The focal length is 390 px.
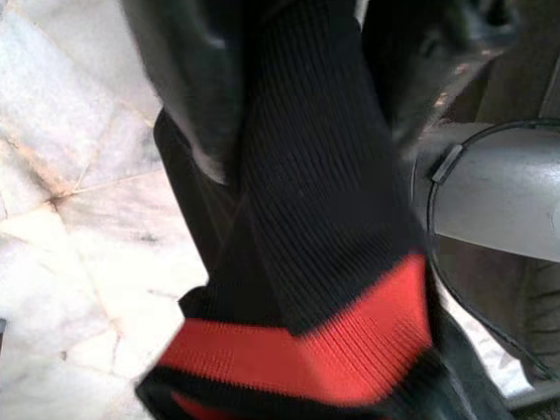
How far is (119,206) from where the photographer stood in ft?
2.791

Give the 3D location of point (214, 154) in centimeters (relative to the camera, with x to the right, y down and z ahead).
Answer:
(-1.2, -1.0, 7.3)

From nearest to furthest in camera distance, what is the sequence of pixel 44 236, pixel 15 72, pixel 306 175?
pixel 306 175, pixel 15 72, pixel 44 236

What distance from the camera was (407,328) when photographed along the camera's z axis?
6.5 cm

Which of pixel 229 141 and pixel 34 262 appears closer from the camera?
pixel 229 141

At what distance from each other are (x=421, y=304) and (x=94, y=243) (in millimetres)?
913

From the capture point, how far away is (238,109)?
6.4cm

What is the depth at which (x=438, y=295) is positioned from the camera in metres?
0.072

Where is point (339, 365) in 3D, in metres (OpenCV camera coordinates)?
(0.010, 0.025, 0.065)

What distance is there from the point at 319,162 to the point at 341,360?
0.032m

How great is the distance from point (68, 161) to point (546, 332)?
2.832 ft

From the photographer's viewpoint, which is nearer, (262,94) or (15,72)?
(262,94)

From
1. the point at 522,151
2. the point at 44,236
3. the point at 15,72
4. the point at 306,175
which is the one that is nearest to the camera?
the point at 306,175

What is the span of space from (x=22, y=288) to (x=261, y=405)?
98.4cm

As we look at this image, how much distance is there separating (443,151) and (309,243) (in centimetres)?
21.9

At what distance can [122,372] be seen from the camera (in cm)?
107.6

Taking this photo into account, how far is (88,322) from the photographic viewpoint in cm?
96.3

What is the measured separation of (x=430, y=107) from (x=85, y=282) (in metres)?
0.983

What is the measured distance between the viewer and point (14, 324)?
899 mm

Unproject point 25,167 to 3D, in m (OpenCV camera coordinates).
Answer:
(-0.494, -0.082, 0.749)

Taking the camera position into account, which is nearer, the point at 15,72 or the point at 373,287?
the point at 373,287

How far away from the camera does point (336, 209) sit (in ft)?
0.204

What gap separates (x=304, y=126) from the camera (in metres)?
0.061
